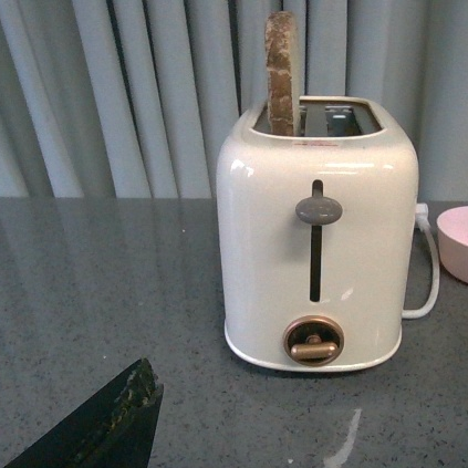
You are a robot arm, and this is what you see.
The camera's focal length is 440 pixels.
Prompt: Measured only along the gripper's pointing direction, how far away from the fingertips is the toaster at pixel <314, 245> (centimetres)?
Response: 14.7 centimetres

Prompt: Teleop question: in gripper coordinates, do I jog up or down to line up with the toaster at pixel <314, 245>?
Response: down

